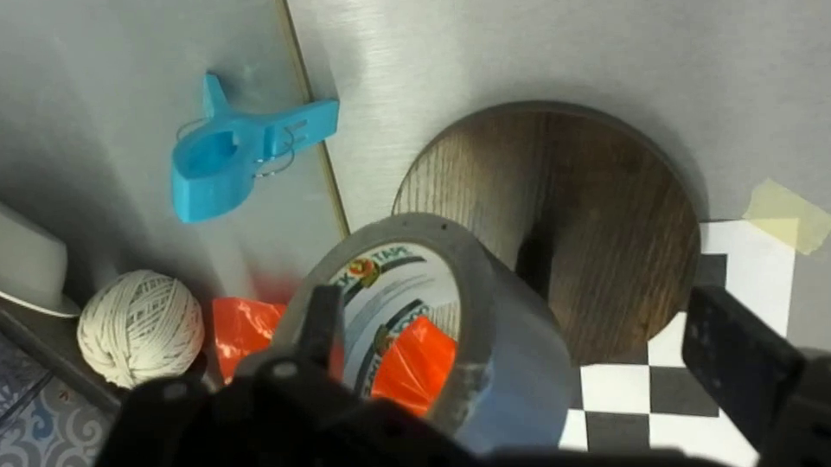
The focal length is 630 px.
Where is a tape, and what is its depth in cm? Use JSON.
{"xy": [783, 214], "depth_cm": 32.3}
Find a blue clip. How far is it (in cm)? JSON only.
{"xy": [237, 140], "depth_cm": 29.7}
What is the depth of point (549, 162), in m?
0.331
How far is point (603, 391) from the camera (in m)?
0.412
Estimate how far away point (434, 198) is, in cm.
35.7
